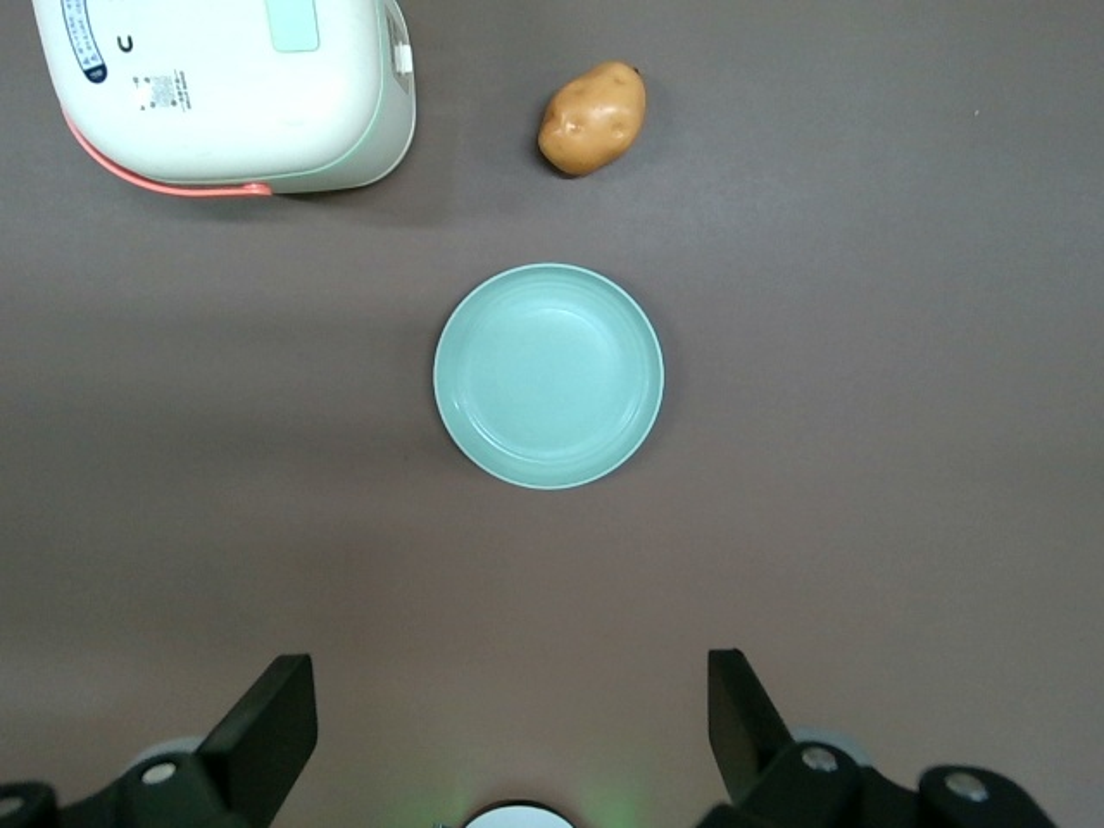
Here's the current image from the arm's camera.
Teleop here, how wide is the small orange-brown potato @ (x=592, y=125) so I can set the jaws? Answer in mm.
about 64 mm
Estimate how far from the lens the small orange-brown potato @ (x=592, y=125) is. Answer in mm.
about 499 mm
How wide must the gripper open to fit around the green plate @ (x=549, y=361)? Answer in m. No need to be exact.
about 0.20 m
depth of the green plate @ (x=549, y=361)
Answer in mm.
about 589 mm
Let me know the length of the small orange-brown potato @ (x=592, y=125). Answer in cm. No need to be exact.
about 9 cm
